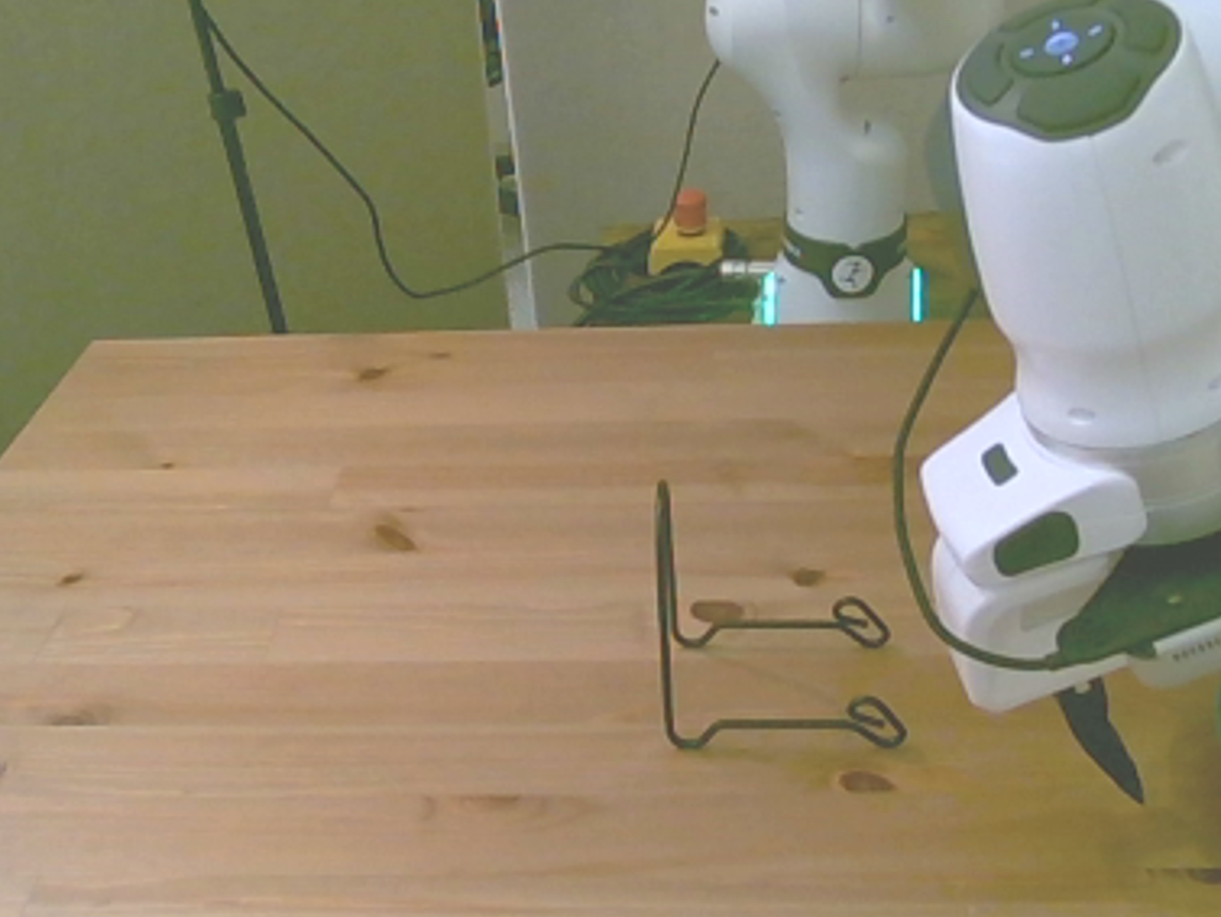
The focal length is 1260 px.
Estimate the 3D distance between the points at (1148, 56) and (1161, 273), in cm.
6.5
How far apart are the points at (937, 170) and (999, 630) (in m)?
0.18
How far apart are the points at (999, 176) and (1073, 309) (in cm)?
4.9
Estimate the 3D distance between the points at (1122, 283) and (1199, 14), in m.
0.13
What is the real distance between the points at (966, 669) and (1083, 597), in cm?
5.3
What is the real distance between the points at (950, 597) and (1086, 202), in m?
0.17
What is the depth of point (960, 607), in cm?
48.2
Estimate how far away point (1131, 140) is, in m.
0.37
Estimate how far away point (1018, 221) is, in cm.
39.6
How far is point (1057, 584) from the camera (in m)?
0.49
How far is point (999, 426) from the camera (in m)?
0.49
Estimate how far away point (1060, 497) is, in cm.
44.7
